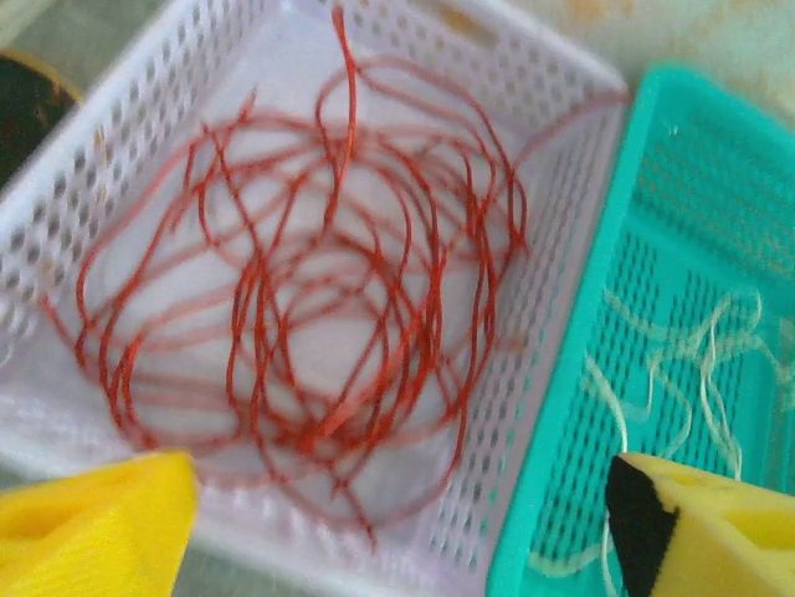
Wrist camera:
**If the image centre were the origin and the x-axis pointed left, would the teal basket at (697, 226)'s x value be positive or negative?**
negative

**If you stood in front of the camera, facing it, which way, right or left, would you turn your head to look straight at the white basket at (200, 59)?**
right

